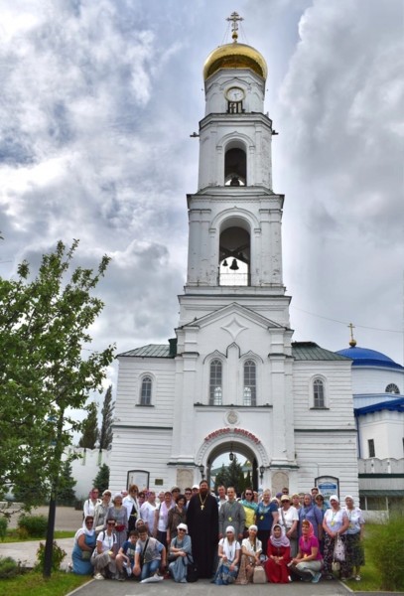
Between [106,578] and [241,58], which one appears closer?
[106,578]

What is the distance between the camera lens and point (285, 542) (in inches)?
427

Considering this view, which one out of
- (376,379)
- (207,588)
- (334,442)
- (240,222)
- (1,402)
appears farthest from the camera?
(376,379)

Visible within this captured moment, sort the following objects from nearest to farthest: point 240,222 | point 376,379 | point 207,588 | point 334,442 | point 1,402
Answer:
point 1,402 → point 207,588 → point 334,442 → point 240,222 → point 376,379

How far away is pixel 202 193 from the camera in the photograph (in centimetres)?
2850

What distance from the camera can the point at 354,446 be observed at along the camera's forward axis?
23297 millimetres

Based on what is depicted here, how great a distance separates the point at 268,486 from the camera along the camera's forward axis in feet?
72.2

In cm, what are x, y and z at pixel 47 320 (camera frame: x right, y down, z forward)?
(-293, 42, 1027)

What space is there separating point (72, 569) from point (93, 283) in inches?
235

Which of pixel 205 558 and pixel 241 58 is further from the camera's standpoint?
pixel 241 58

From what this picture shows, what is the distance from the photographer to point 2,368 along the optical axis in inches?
359

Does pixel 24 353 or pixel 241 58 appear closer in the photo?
pixel 24 353

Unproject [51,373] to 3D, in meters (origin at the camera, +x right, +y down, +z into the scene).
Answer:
(-2.84, 1.43, 10.23)

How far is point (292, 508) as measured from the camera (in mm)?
11703

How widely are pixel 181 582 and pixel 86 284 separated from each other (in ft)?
20.7

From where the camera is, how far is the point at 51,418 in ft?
32.0

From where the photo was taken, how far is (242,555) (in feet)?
35.1

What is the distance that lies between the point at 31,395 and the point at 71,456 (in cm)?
152

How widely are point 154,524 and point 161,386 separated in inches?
504

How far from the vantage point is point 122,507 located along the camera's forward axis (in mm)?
11852

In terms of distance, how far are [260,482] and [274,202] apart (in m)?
13.9

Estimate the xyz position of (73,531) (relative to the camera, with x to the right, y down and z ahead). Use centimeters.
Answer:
(-496, 906, 2105)

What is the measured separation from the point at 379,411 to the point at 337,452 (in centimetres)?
983
